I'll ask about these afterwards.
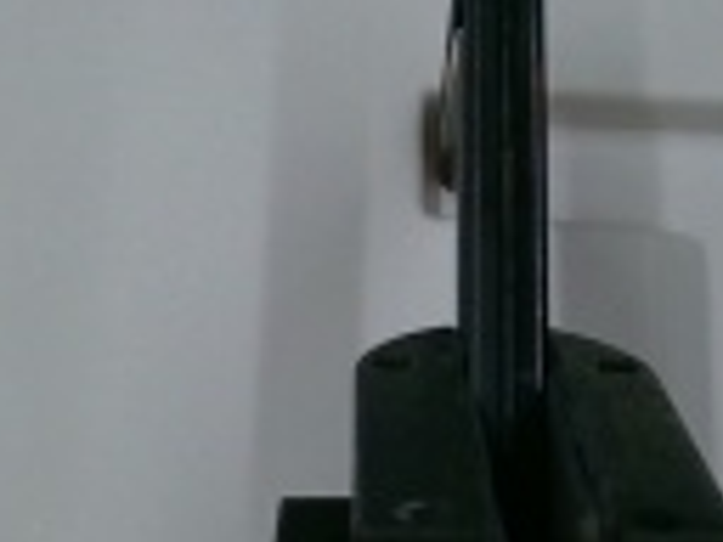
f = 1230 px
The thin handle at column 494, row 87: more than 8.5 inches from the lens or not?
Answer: No
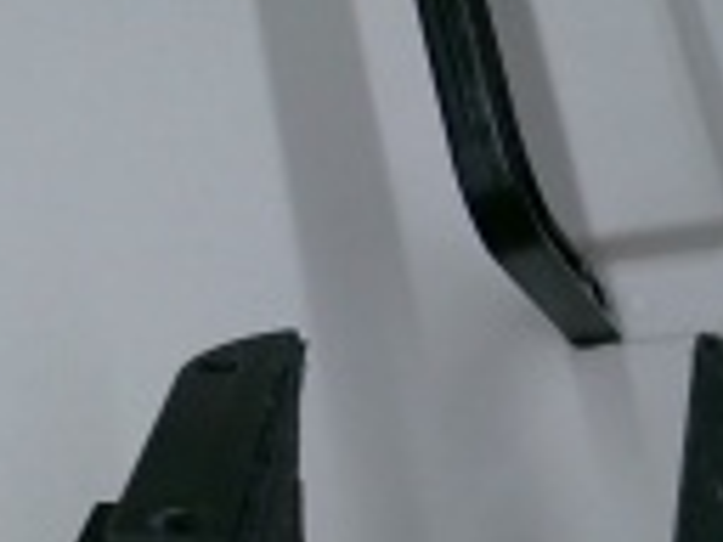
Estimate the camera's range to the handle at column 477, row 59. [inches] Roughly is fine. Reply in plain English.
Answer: It's 5 inches away.
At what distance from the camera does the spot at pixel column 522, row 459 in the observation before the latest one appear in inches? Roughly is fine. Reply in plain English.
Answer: Roughly 4 inches.
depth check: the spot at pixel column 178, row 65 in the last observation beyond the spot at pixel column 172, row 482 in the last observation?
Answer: Yes
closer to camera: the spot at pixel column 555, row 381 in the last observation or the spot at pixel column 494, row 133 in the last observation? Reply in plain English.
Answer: The spot at pixel column 494, row 133 in the last observation is nearer.
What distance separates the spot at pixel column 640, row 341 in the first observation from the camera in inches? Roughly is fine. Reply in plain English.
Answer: Maybe 6 inches.
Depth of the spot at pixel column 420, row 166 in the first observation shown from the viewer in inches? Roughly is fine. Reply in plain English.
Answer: Looks like 6 inches.
